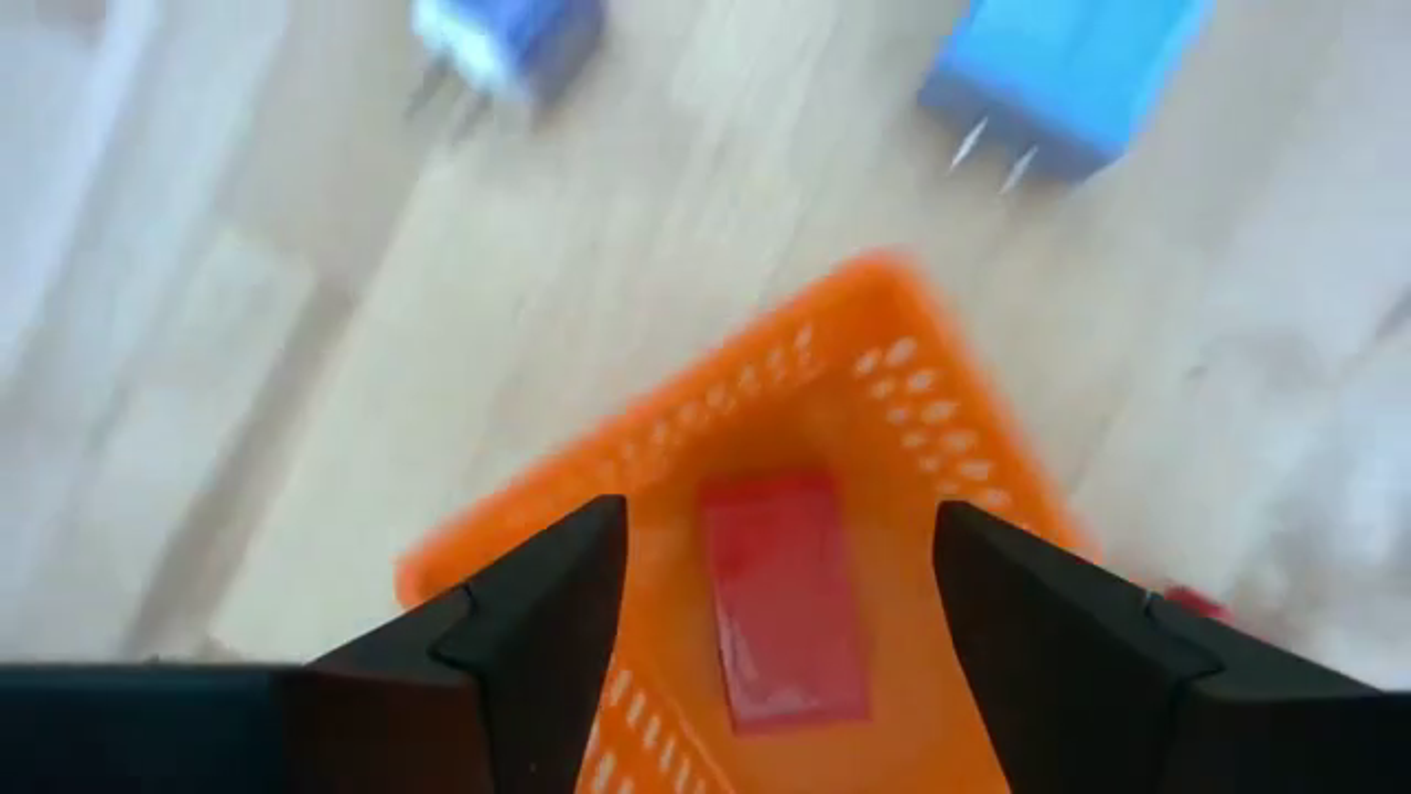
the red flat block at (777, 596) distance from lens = 0.166 metres
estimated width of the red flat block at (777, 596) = 0.032 metres
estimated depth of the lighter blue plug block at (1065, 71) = 0.151 metres
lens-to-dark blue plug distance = 0.155 metres
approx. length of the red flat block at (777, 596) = 0.057 metres
